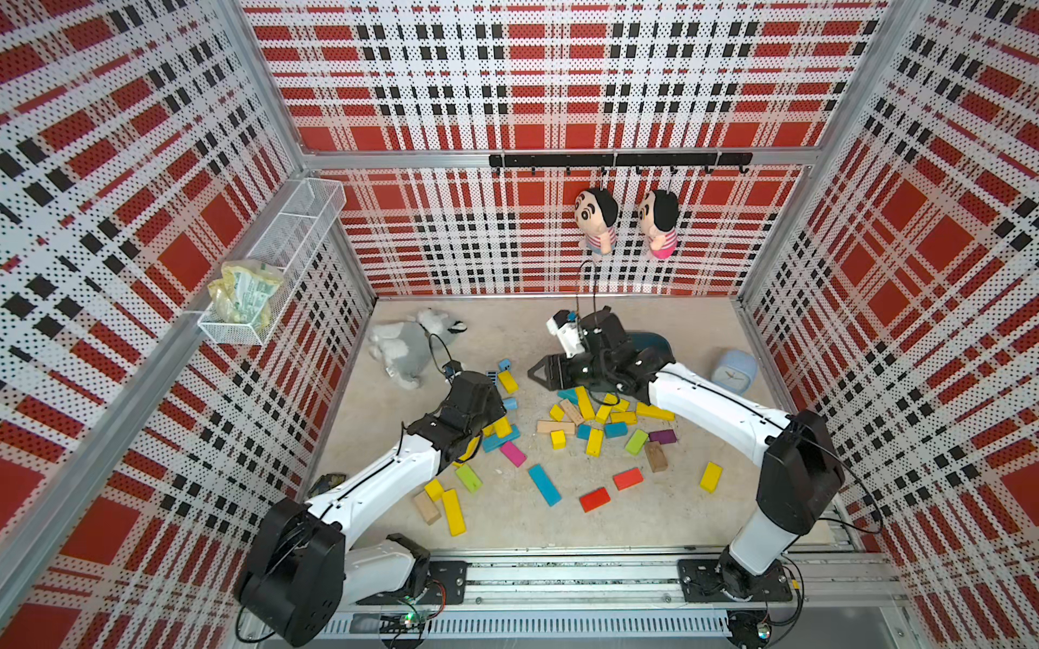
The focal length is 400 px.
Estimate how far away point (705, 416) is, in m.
0.532
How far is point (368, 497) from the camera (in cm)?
47.6
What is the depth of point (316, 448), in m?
0.978
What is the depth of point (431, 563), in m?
0.768
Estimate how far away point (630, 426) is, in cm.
95.9
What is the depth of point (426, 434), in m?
0.599
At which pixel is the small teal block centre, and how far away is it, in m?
(611, 430), 0.944 m
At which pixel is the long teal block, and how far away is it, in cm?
(546, 487), 87.1 cm
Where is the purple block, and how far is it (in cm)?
(662, 436), 93.8 cm
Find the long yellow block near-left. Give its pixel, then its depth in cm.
(453, 504), 83.5 cm
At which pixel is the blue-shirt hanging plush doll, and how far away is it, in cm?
(596, 209), 92.8 cm
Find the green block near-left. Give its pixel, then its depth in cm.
(466, 472), 87.6 cm
